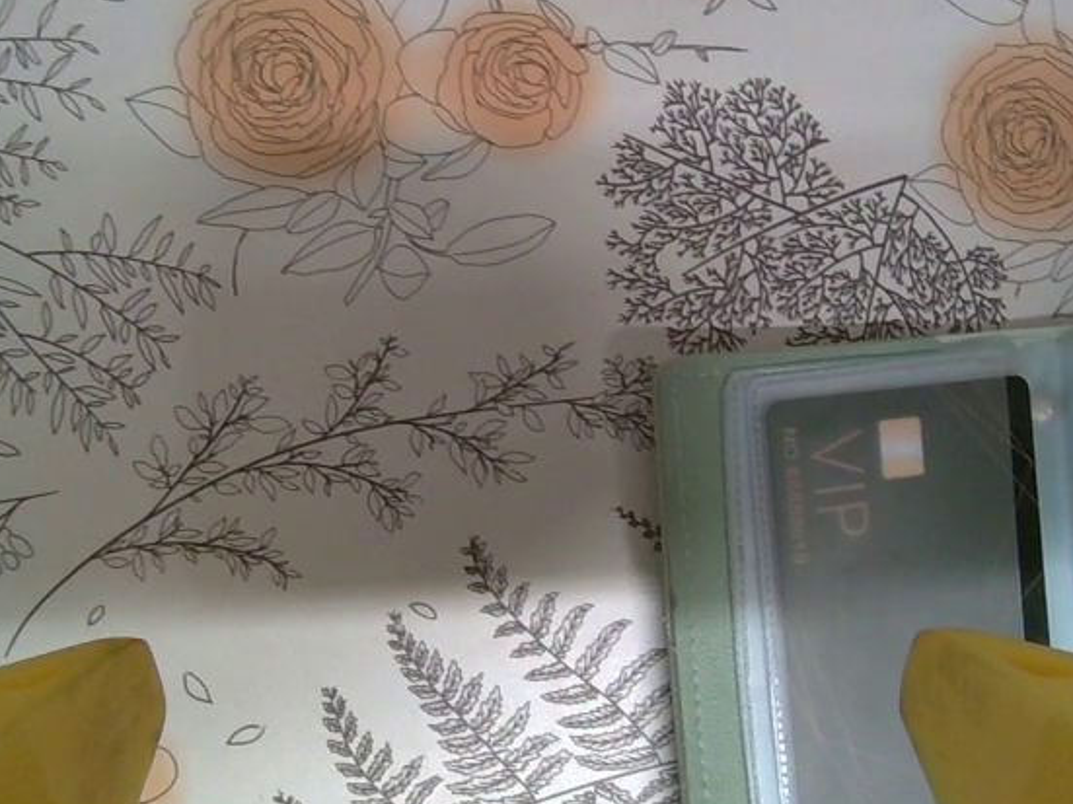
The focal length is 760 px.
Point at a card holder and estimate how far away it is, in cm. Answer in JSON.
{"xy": [783, 631], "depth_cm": 14.1}
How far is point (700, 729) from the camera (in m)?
0.140
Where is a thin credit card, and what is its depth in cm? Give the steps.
Pixel: (906, 487)
Edges: (783, 628), (1045, 607)
Size in pixels = √((1045 − 783)² + (628 − 607)²) = 263 px
Actual size ≈ 5.2 cm
Depth = focal length × actual size ÷ size in pixels = 760 × 5.2 ÷ 263 = 15.0 cm
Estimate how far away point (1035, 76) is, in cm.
15.3
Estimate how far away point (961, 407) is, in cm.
14.1
